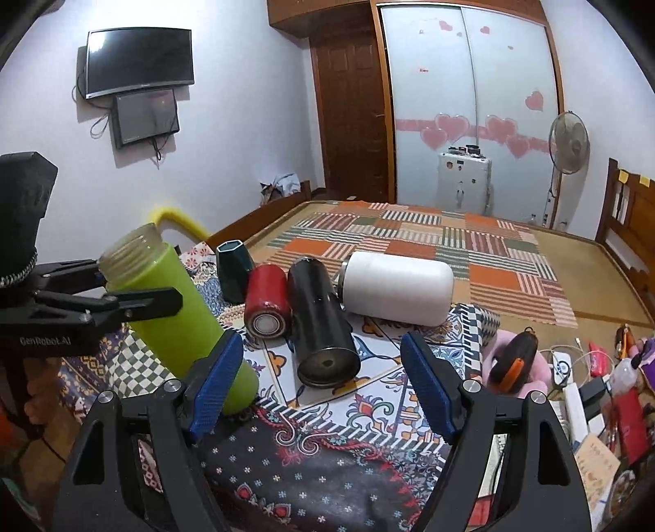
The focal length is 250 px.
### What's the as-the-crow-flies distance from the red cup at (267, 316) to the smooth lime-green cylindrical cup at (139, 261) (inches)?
7.5 in

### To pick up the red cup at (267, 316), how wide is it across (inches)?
2.1 in

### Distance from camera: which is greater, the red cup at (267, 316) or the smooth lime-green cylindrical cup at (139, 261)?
the red cup

